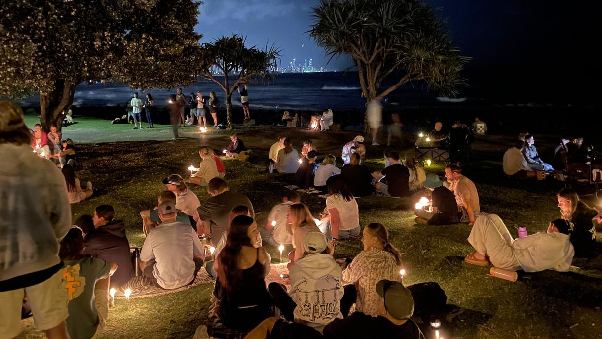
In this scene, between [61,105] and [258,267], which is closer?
[258,267]

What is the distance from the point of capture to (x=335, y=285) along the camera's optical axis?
4.25 metres

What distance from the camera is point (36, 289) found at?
122 inches

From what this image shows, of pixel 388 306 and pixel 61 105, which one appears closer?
pixel 388 306

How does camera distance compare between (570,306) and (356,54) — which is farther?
(356,54)

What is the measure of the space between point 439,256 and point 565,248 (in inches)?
68.1

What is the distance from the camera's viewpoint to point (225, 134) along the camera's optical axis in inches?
827

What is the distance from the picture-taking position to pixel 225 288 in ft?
14.4

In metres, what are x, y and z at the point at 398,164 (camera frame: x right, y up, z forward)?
(2.28, 0.11, 10.41)

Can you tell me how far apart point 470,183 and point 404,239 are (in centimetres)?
159

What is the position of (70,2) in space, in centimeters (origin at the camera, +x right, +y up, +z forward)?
(-593, 429, 1150)

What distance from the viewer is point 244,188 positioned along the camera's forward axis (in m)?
11.8

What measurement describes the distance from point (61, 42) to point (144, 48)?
7.58ft

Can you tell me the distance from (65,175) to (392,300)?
8.68 metres

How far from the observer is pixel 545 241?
20.0 ft

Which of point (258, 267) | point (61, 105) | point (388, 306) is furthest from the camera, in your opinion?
point (61, 105)

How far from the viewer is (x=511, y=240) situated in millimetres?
6280

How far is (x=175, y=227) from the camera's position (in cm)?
572

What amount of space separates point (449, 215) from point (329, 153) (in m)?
9.34

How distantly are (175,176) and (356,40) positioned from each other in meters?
16.6

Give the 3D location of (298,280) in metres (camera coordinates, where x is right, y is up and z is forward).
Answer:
(-0.02, -1.06, 4.25)

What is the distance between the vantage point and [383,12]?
830 inches

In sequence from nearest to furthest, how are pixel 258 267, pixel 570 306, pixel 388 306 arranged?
pixel 388 306 → pixel 258 267 → pixel 570 306
